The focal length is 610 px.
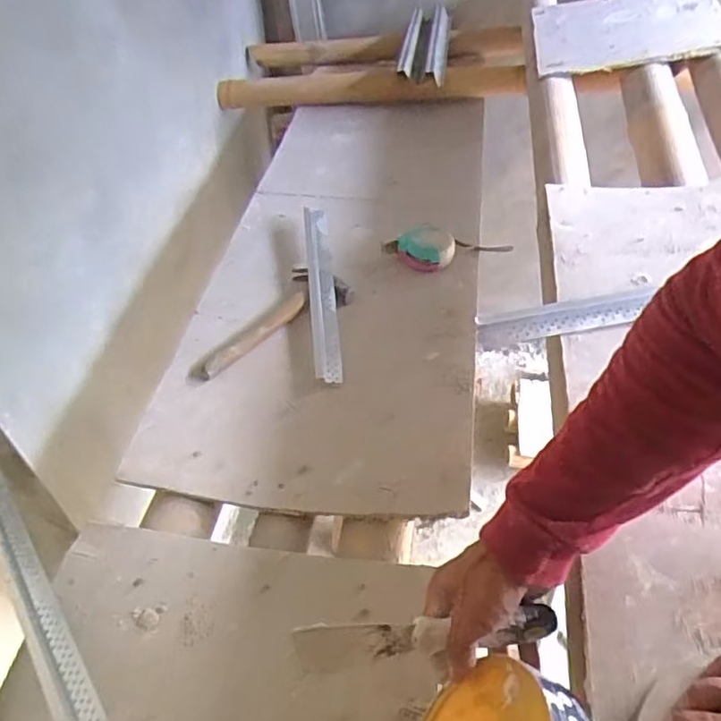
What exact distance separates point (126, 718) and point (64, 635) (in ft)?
0.33

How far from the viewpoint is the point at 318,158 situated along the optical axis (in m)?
1.31

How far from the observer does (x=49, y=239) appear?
35.23 inches

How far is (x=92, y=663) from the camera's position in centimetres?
58.8

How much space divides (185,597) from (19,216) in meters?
0.56

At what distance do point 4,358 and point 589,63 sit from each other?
1.09 metres

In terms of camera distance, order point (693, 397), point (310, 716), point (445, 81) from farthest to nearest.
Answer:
point (445, 81), point (310, 716), point (693, 397)

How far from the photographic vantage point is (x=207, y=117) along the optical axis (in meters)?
1.47

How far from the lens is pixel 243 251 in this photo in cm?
106.4

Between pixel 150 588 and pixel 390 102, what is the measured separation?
3.843 ft

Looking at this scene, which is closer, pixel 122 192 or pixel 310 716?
pixel 310 716

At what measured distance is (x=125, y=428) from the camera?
114.1cm

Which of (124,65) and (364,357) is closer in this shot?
(364,357)

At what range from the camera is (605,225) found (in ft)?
2.45

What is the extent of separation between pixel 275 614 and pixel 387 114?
116.0 cm

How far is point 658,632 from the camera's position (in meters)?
0.42

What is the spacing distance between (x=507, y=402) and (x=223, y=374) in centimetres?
212.0

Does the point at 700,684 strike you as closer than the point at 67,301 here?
Yes

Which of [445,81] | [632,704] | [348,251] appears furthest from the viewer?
[445,81]

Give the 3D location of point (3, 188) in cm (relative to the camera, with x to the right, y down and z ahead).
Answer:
(-46.7, -22.5, 80.0)

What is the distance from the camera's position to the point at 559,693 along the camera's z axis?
0.40 metres

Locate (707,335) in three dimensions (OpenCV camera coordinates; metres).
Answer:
(0.191, -0.014, 0.337)

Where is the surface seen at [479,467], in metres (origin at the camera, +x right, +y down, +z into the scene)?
(0.476, 0.426, 2.438)
